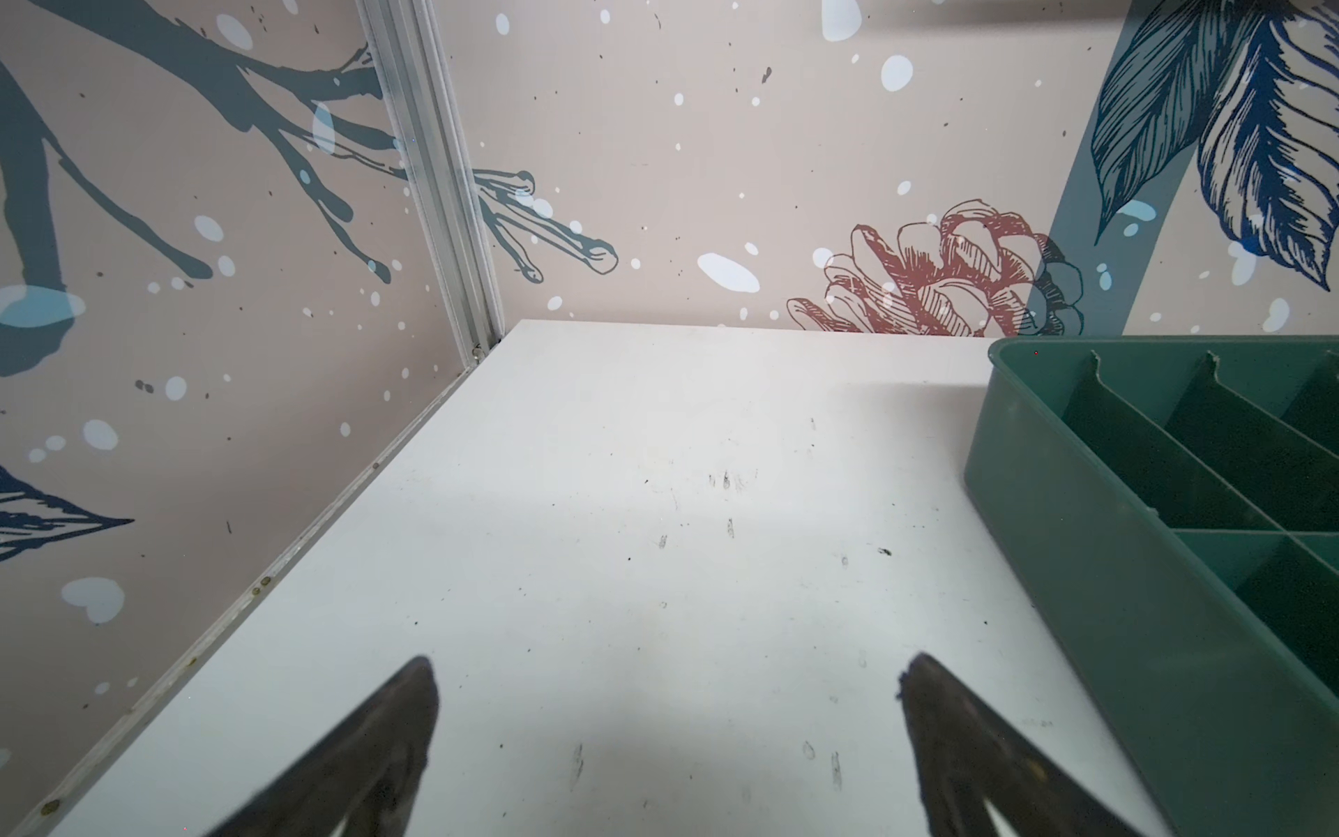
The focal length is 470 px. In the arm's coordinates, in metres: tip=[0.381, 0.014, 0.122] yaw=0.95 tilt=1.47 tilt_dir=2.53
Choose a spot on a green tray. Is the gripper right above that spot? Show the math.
Green tray: at (1155, 457)
Going straight down, the gripper lands: below the picture
Error right in the picture ~ 0.230 m
Error up in the picture ~ 0.120 m
Picture right, in the arm's axes = (cos(yaw), sin(yaw)) = (cos(0.95), sin(0.95)) = (0.582, 0.813)
Picture up, in the arm's axes = (-sin(yaw), cos(yaw)) = (-0.813, 0.582)
Move = error right * picture right + error up * picture up = 0.230 * (0.582, 0.813) + 0.120 * (-0.813, 0.582) = (0.036, 0.257) m
Target = tip + move = (0.381, 0.014) + (0.036, 0.257) = (0.417, 0.271) m
Length of the move = sqrt(0.036**2 + 0.257**2) = 0.260 m
Lined up (within 0.02 m)? 0.260 >= 0.02, so no
